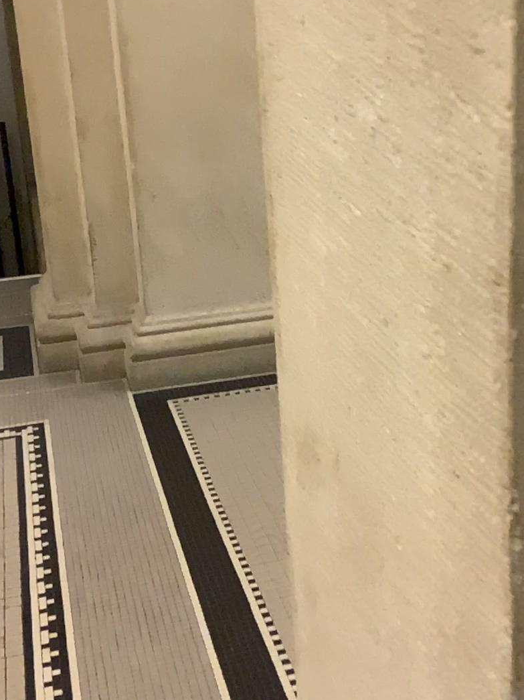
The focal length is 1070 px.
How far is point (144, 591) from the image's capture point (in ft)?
9.53

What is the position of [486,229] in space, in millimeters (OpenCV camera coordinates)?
(112, -60, 525)

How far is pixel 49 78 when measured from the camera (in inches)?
166

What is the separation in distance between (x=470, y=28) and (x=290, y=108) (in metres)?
0.37

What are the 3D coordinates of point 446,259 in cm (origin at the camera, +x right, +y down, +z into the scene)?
(10, -5, 60)

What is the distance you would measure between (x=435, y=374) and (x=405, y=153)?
0.44 ft

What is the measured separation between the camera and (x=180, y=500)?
3.37 m

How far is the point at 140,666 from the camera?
2597mm

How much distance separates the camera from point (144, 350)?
441 cm

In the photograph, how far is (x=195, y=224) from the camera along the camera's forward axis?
4199 millimetres

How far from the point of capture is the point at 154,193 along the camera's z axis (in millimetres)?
4178

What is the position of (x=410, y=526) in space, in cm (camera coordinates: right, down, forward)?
(10, 12, 73)

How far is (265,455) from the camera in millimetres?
3623

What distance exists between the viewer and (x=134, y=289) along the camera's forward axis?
14.2 feet

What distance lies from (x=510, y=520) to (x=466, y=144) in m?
0.20
